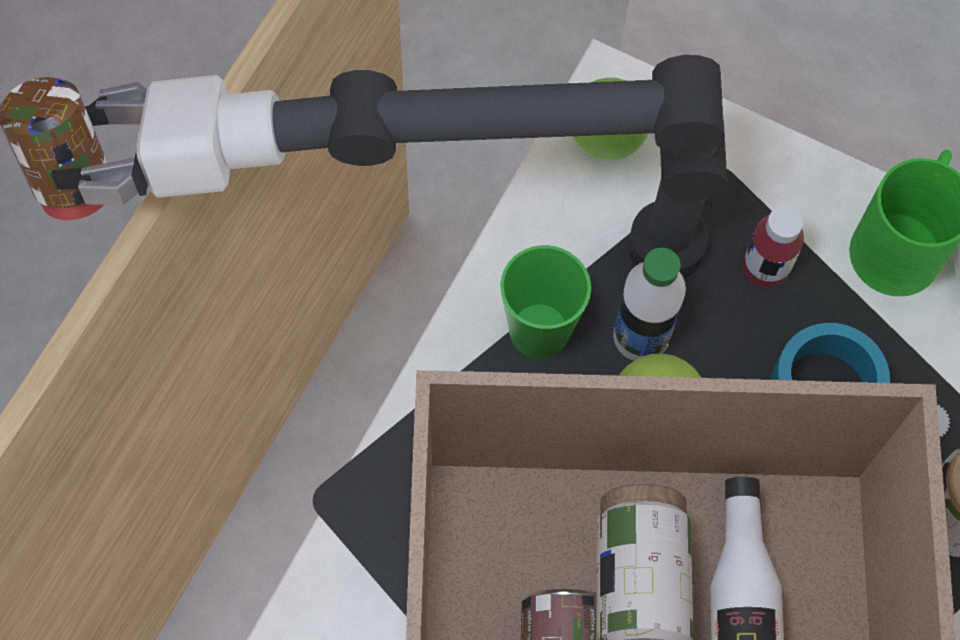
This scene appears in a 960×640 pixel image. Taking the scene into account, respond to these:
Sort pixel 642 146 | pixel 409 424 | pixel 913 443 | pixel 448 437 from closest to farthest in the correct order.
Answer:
pixel 913 443
pixel 448 437
pixel 409 424
pixel 642 146

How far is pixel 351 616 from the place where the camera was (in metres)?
1.462

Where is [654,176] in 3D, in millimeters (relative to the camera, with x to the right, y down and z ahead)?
(166, -137, 1623)

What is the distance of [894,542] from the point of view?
138.2 centimetres

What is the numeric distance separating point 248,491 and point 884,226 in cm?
98.9

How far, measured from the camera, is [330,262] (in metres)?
2.055

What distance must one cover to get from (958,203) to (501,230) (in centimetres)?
41.5

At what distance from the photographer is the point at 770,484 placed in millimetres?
1507

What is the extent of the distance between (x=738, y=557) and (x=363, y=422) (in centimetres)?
86.4

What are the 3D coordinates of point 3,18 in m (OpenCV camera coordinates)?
(-0.677, -0.429, 2.423)

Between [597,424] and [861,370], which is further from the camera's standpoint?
[861,370]

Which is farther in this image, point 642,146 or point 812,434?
point 642,146

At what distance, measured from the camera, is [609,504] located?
1.400 meters

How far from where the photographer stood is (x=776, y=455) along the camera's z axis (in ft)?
4.780

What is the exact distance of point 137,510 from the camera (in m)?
1.790

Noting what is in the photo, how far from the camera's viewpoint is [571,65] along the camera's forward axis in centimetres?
241.1

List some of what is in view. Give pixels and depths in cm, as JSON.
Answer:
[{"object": "cup", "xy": [543, 298], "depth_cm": 155.5}, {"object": "jar", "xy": [51, 141], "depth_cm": 136.2}]

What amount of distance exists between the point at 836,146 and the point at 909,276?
1.249 feet
